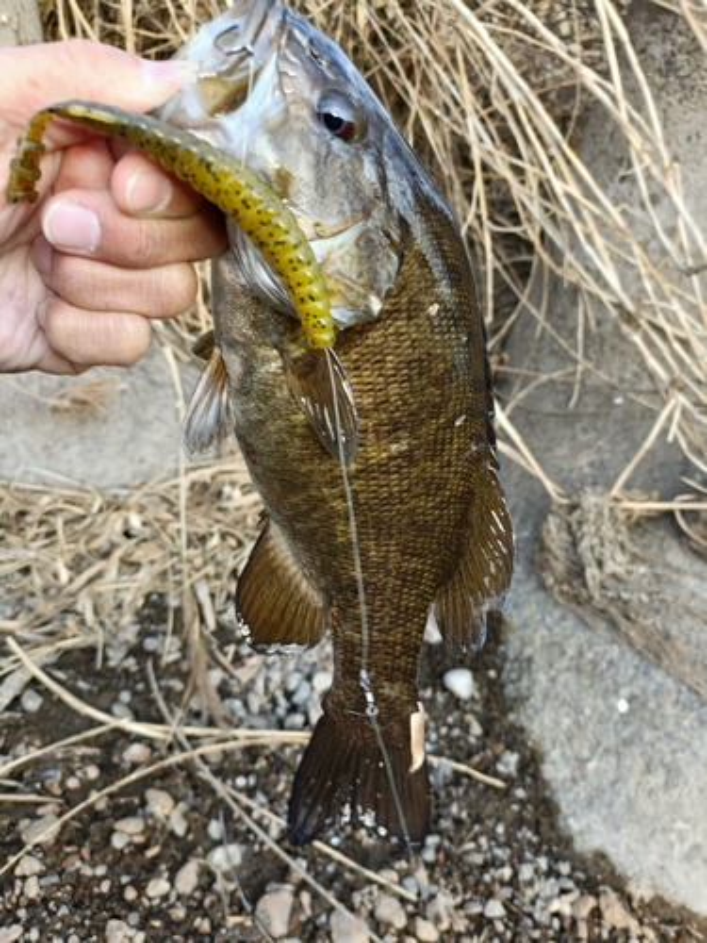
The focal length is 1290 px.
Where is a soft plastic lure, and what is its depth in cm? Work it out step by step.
Position in the image: (208, 183)
Edges: (46, 108), (325, 289)
Apparent size = √((325 - 46)² + (289 - 108)²) = 333 px
Real size ≈ 9.5 cm
Depth = focal length · real size / apparent size = 1290 · 9.5 / 333 = 36.8 cm
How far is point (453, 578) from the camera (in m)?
0.483
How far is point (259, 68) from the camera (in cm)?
38.1
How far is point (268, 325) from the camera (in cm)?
41.6
